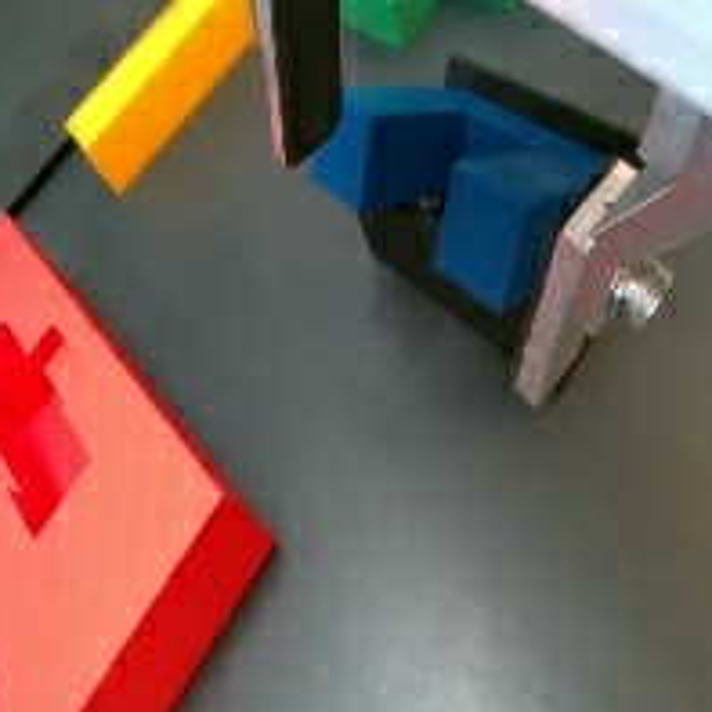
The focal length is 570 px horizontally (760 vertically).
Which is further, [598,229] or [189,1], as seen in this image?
[189,1]

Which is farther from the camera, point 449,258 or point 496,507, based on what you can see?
point 496,507

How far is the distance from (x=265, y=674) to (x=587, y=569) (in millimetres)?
138

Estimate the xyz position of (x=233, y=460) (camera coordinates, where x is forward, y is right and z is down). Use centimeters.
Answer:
(29.2, -6.2, 4.0)

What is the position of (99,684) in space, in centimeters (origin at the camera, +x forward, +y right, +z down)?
(20.9, -9.4, 9.0)

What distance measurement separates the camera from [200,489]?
22.6 centimetres

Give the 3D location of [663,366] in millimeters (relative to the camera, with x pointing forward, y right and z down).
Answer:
(240, 133, 4)

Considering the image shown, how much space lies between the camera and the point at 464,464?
25.2cm

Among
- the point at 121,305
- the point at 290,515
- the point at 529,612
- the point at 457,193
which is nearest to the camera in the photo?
the point at 457,193

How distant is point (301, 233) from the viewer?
0.34 metres

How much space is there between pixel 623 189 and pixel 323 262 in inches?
9.11

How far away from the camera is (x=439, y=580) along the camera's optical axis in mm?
236

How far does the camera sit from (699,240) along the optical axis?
256mm

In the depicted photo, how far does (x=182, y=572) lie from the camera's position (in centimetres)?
22.1

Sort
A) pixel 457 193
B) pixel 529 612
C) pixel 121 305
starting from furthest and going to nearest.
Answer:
1. pixel 121 305
2. pixel 529 612
3. pixel 457 193

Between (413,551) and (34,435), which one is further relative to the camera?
(34,435)

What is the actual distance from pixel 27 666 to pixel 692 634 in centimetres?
25.0

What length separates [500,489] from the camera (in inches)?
9.54

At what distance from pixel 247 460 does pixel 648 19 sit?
0.824 ft

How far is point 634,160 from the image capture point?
24.3 centimetres

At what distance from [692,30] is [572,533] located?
190 millimetres

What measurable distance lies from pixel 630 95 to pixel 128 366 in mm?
284

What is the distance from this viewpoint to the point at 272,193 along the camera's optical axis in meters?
0.36
